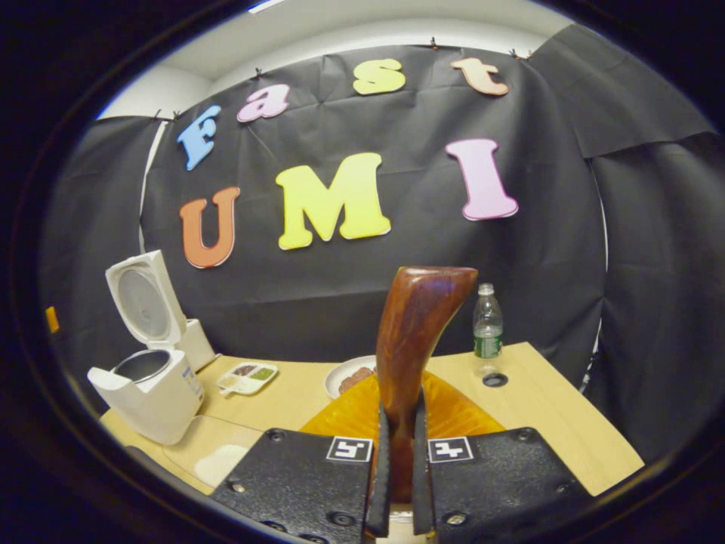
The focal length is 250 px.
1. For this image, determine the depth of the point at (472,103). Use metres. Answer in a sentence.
Measured from the camera, the point at (472,103) is 0.59 m away.
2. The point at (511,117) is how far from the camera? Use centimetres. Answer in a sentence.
The point at (511,117) sits 55 cm from the camera.
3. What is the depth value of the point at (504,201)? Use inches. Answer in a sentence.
Along the camera's viewing axis, the point at (504,201) is 24 in out.
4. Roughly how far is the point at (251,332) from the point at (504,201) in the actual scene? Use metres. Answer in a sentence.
The 3D distance between the point at (251,332) and the point at (504,201) comes to 0.95 m.
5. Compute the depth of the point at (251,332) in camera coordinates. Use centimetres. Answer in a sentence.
In this image, the depth of the point at (251,332) is roughly 76 cm.
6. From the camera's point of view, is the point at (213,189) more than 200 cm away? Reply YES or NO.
NO.
